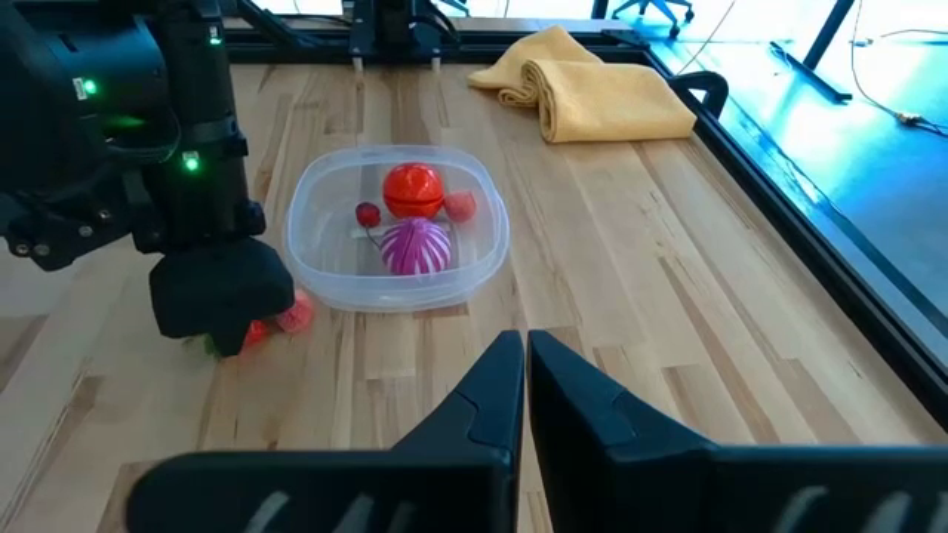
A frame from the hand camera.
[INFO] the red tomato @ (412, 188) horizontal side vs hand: Left
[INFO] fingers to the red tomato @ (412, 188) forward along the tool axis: 31.6 cm
